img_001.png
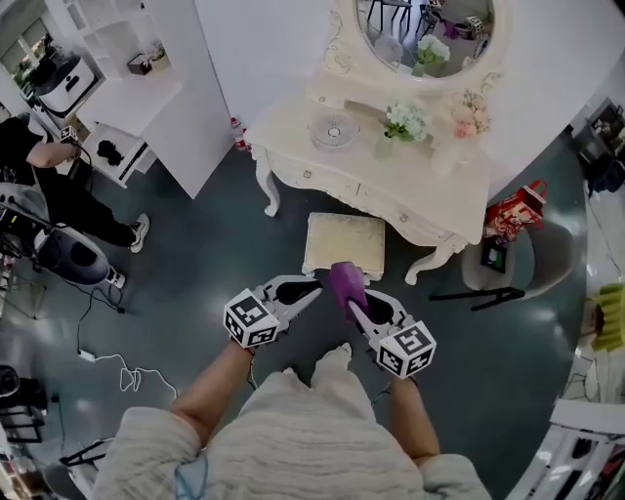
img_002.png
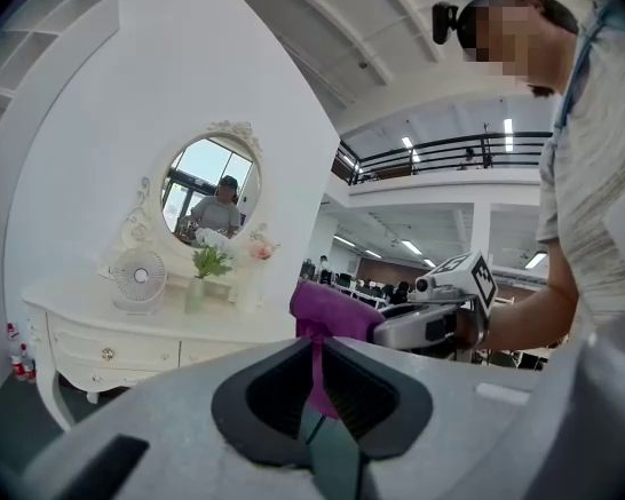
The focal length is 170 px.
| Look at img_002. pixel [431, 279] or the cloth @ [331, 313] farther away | pixel [431, 279] |
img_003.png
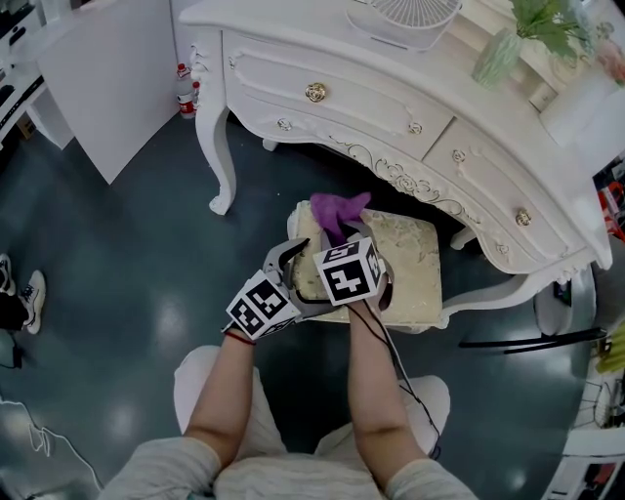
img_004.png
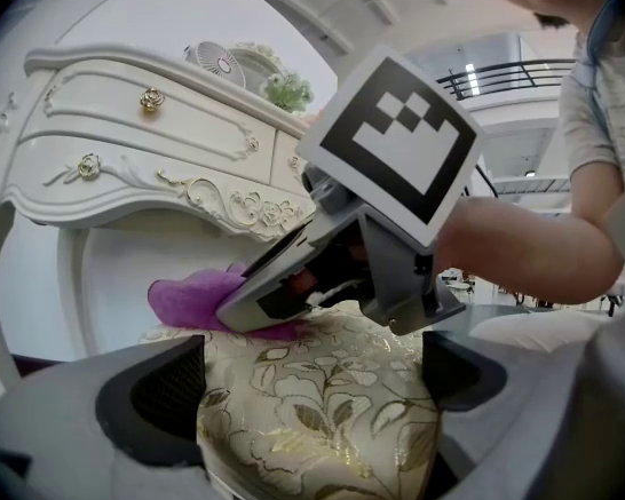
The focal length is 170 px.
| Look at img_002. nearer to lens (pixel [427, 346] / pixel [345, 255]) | pixel [427, 346] |
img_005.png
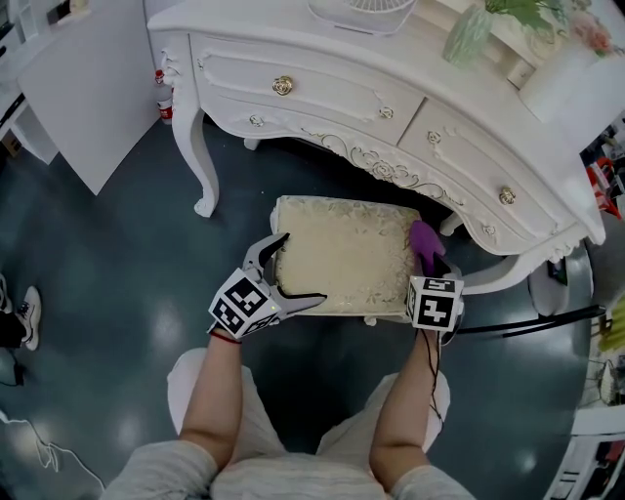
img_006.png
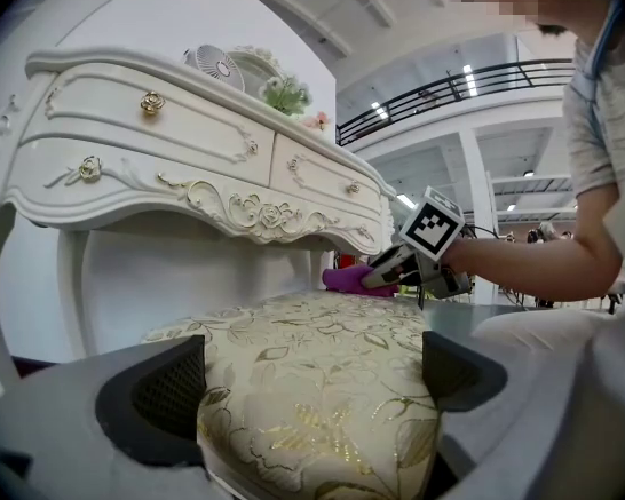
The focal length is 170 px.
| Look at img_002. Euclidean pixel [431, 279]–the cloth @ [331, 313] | 0.16 m |
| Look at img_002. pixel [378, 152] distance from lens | 3.48 m |
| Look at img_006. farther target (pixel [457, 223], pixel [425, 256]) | pixel [425, 256] |
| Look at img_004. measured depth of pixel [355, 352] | 0.11 m |
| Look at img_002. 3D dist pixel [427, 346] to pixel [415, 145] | 3.76 m |
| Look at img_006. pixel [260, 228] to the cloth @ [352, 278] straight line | 0.19 m |
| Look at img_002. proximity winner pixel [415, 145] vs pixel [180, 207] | pixel [180, 207] |
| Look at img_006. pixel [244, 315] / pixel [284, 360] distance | 0.10 m |
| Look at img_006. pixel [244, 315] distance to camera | 0.17 m |
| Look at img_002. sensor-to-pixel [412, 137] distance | 2.84 m |
